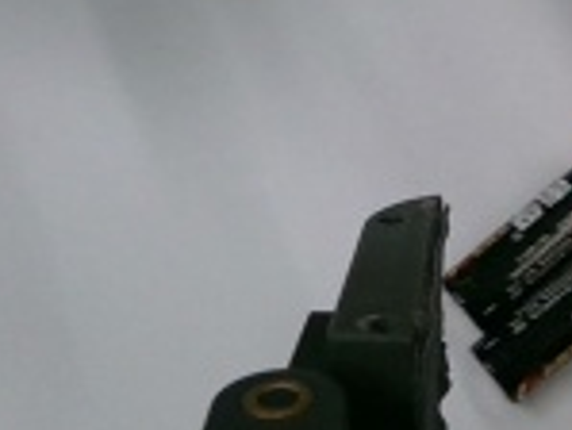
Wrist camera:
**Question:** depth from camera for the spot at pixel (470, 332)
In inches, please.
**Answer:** 6.5 inches

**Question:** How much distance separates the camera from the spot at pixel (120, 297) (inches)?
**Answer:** 7.6 inches

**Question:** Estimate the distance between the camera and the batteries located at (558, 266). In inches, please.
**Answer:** 6.0 inches

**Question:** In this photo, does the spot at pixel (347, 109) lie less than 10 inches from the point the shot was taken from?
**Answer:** Yes

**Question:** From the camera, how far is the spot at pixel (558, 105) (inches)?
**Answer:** 6.9 inches

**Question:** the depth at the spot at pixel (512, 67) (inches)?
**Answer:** 7.2 inches

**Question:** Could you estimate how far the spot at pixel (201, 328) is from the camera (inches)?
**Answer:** 7.3 inches

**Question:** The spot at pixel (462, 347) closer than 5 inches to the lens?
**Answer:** No

